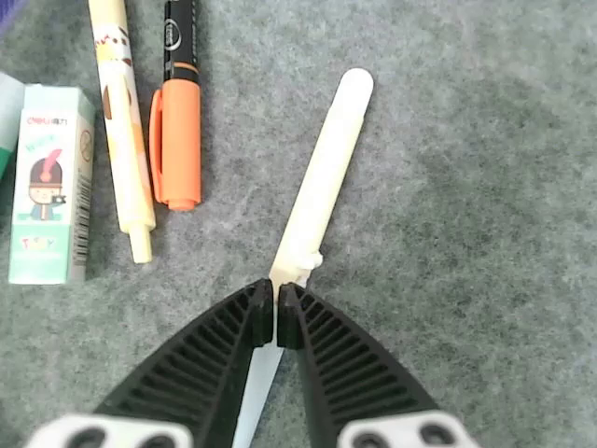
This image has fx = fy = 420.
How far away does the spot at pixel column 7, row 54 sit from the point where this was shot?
The range from the camera to the spot at pixel column 7, row 54 is 148mm.

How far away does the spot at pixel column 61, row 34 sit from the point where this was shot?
The range from the camera to the spot at pixel column 61, row 34 is 150mm.

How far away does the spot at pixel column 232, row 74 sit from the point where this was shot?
The range from the camera to the spot at pixel column 232, row 74 is 151mm.

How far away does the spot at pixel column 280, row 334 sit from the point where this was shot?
The range from the camera to the spot at pixel column 280, row 334 is 120mm.

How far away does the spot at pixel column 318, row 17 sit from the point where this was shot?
The range from the camera to the spot at pixel column 318, row 17 is 156mm.

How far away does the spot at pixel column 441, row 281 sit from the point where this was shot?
The range from the camera to the spot at pixel column 441, row 281 is 143mm.

